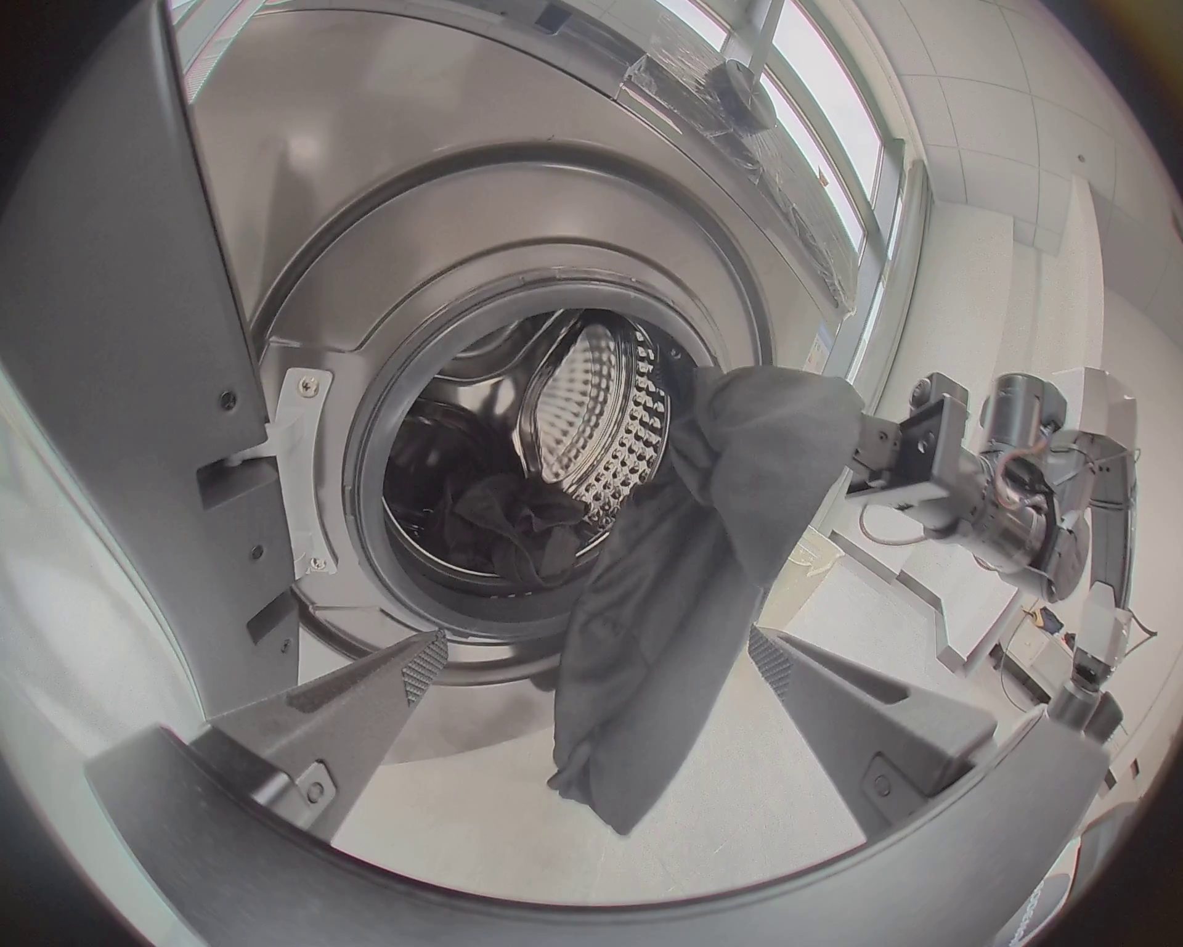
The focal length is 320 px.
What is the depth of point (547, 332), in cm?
44.5
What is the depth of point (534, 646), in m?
0.324
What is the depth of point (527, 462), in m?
0.525
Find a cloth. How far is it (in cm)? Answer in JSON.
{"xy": [503, 524], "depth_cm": 34.9}
